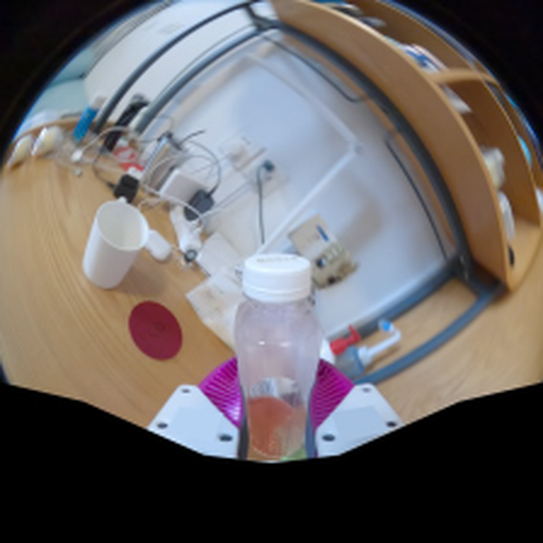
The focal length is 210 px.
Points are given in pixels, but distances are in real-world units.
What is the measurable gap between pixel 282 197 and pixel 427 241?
38.9 cm

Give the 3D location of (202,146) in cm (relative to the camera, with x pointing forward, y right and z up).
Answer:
(43.9, -17.2, 30.6)

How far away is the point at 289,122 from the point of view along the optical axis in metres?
0.395

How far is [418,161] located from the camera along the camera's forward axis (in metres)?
0.291

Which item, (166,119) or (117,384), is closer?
(117,384)

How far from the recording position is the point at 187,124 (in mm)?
423

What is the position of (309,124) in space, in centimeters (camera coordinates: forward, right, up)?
(39.0, 8.3, 32.9)

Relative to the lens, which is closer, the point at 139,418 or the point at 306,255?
the point at 139,418

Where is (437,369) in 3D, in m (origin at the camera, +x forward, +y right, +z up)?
(0.275, 0.319, -0.191)

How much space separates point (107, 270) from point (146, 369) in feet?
0.421

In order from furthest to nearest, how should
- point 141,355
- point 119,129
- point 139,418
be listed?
point 119,129, point 141,355, point 139,418

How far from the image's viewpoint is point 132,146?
0.384m

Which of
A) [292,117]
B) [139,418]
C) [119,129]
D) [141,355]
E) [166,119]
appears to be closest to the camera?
[139,418]

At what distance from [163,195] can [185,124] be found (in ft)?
0.787

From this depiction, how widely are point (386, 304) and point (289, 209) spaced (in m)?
0.353

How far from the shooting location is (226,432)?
0.214 ft

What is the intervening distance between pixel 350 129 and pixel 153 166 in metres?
0.429

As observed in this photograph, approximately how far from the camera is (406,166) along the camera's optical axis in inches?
14.86

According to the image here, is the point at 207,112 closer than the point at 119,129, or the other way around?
the point at 119,129

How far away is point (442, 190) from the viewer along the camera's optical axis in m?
0.283

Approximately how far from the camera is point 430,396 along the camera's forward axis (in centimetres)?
24.2

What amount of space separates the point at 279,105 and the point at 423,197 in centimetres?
40.6

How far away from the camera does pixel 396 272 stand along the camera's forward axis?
479 millimetres
